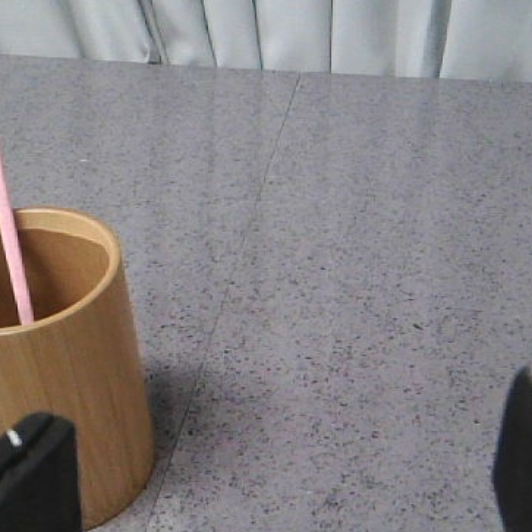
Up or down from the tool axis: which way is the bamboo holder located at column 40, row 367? Down
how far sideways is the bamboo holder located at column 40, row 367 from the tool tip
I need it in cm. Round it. Left: 9 centimeters
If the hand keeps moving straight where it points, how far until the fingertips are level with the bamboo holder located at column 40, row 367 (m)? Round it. 0.14 meters
